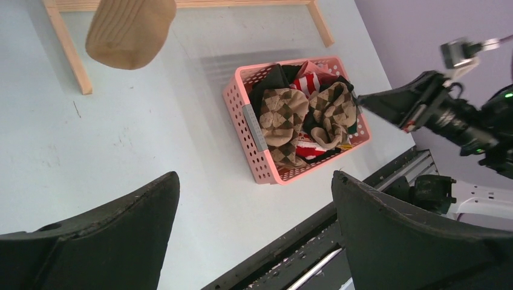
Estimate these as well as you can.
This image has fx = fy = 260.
Input: Does the pink basket @ 250,74 lie left or right of the jaws?
Options: right | left
Output: left
Input: Tool tip moves 0.53 m along its heading. Still short of the pink basket @ 250,74 afterwards?
Options: No | Yes
Output: No
